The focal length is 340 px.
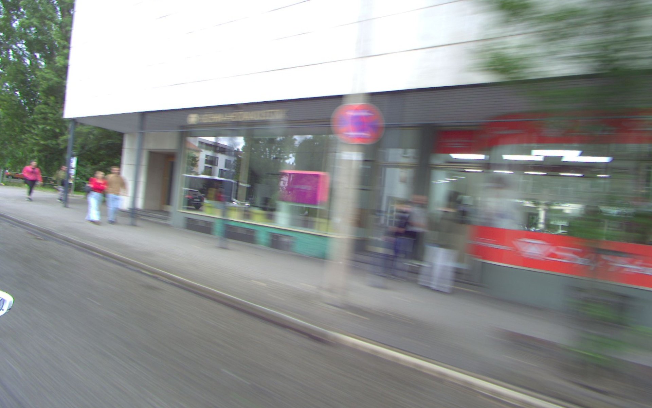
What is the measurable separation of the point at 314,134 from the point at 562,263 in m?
7.60

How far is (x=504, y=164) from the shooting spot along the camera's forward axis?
9.17 meters

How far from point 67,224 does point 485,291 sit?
11202mm

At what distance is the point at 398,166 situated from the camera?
29.6 ft

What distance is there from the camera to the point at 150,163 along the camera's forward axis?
14.8 m

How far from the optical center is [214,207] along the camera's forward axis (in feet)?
47.0

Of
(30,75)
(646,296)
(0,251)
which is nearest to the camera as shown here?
(646,296)

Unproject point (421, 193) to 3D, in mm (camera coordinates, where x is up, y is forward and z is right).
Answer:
(475, 8438, 2366)

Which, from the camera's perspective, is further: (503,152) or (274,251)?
(274,251)

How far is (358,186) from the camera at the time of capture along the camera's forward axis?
13.1 meters

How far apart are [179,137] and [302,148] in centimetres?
490

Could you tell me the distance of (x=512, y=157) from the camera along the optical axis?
830 centimetres

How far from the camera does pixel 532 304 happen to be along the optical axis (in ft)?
21.4

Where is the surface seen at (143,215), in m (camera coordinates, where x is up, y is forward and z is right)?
(-0.10, 13.45, -7.37)

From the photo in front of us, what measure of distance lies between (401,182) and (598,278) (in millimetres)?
7483

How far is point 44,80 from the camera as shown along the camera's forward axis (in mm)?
23965

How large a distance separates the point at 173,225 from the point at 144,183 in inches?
147

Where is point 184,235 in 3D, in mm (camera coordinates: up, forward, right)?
(-665, 10344, -4409)

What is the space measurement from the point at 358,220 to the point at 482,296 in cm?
501

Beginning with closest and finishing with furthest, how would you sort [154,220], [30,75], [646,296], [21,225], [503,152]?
[646,296], [503,152], [21,225], [154,220], [30,75]

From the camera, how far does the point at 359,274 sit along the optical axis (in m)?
7.50

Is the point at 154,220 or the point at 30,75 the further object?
the point at 30,75

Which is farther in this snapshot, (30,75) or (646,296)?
(30,75)
